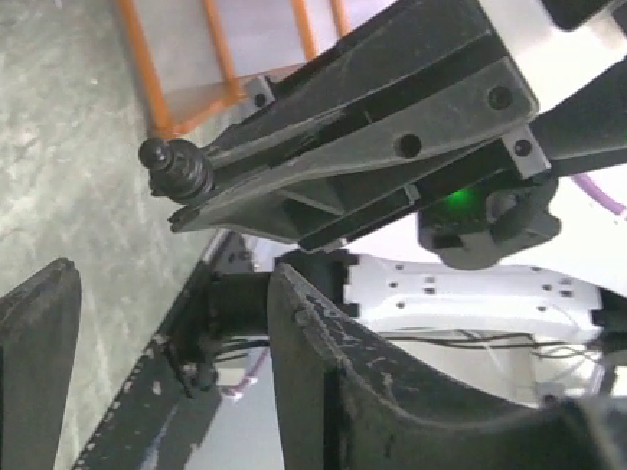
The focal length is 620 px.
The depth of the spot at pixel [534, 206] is 34.8 centimeters.
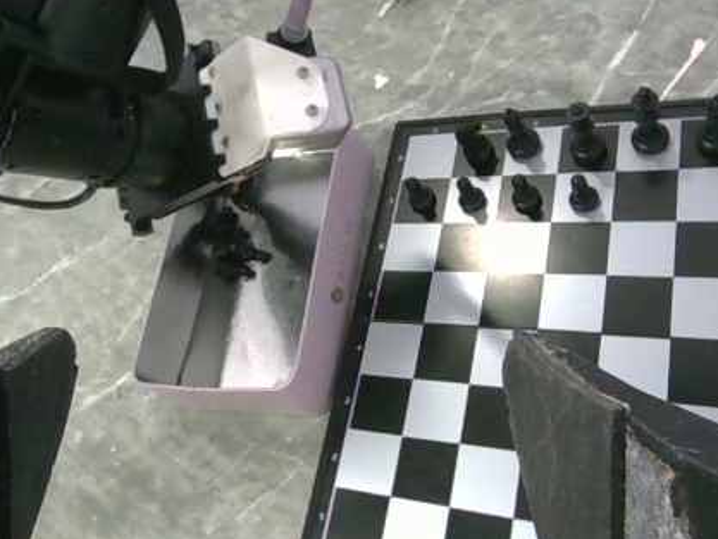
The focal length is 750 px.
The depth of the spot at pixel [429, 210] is 45.5 centimeters.
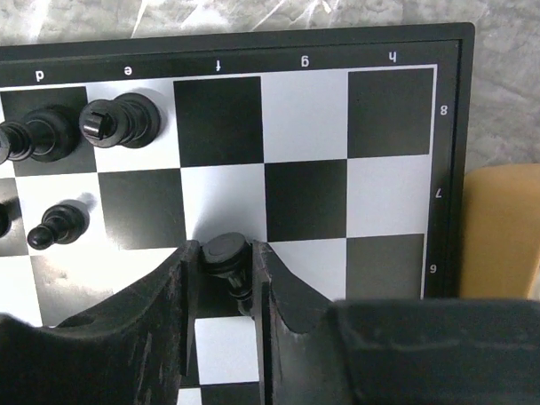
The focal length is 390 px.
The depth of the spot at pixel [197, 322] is 15.9 centimeters.
